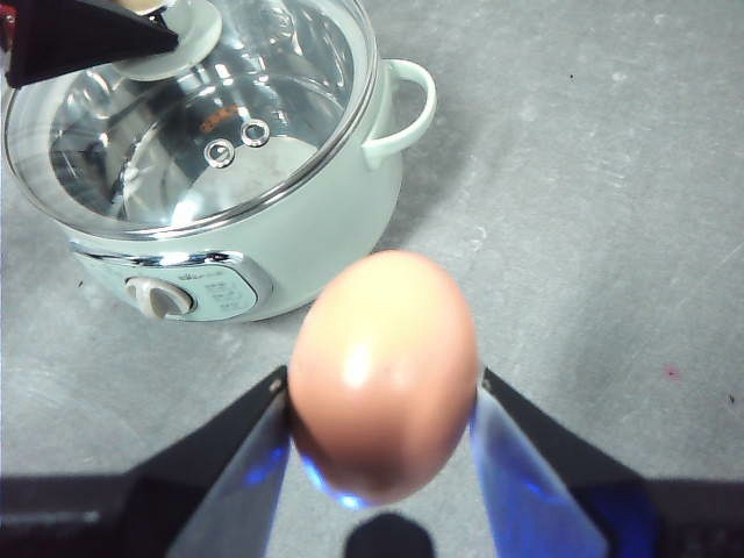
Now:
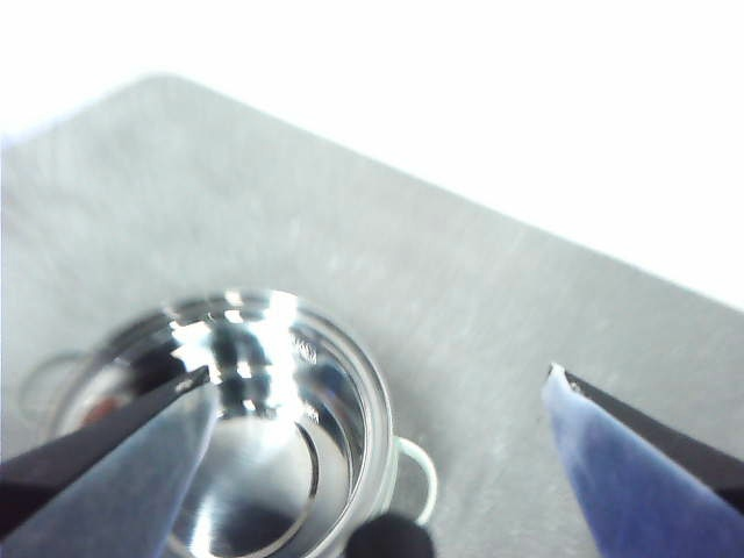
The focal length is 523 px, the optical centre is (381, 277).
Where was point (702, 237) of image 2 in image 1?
out of view
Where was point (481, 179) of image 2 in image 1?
out of view
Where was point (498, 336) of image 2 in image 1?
[510, 18]
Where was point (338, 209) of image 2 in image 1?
out of view
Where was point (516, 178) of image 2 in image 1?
out of view
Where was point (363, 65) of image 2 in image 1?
out of view
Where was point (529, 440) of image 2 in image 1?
[554, 105]
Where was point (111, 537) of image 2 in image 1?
on the gripper
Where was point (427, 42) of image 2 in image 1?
out of view
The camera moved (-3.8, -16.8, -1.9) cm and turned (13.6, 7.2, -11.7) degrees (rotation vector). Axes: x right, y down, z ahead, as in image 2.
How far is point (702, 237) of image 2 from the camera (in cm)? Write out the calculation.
In image 1: out of view, so can't triangulate
Estimated depth ≈ 63.0 cm
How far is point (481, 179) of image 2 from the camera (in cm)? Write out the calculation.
In image 1: out of view, so can't triangulate
Estimated depth ≈ 72.9 cm
